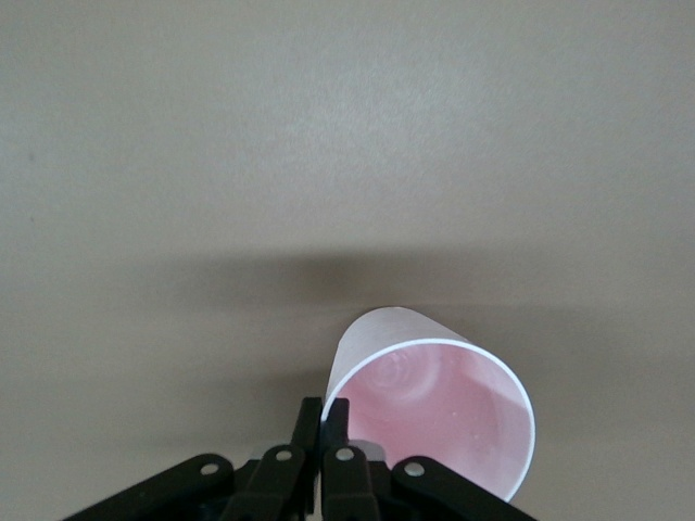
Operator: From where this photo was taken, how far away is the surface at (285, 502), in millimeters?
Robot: 93 mm
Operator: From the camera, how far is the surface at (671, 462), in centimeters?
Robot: 23.3 cm
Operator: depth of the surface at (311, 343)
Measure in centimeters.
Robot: 22.4 cm
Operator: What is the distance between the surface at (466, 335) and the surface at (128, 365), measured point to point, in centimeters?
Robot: 18.3 cm
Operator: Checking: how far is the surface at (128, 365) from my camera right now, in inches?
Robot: 9.0 in
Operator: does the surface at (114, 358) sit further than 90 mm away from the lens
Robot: yes
